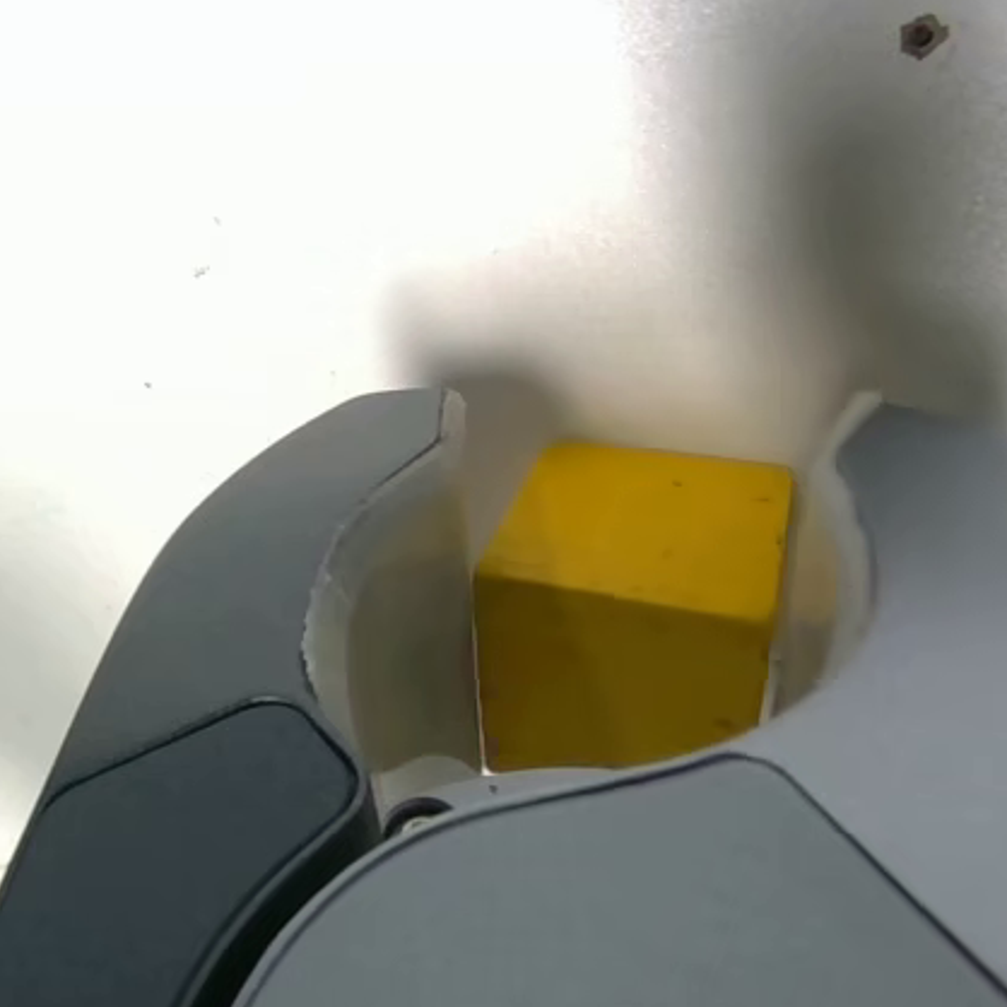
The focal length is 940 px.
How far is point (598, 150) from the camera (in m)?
0.13
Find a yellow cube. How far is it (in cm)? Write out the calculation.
Location: (629, 576)
Edges: (475, 600), (772, 631)
Size in the image = sqrt((772 - 475)^2 + (631 - 600)^2) = 299 px
Physical size: about 3.8 cm
Depth = focal length * physical size / size in the image = 940 * 3.8 / 299 = 11.9 cm
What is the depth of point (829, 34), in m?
0.12
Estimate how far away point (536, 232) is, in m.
0.14
